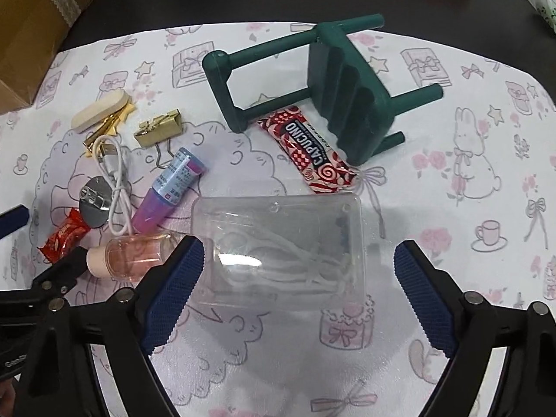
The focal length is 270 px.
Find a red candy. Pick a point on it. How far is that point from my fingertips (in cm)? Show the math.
Where the fingertips would meet: pixel (300, 242), depth: about 12.9 cm
Red candy: pixel (317, 161), depth: about 15.3 cm
Forward = object depth - fingertip depth = 15.3 - 12.9 = 2.4 cm
Right of the fingertips: about 1.0 cm
Down from the fingertips: about -4.0 cm
Straight-line distance = sqrt(forward^2 + right^2 + down^2) = sqrt(2.4^2 + 1.0^2 + (-4.0)^2) = 4.8 cm
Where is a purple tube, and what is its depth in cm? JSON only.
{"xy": [184, 169], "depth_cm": 14.1}
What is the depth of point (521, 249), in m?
0.14
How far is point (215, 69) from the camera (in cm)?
10.8
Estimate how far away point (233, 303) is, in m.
0.13
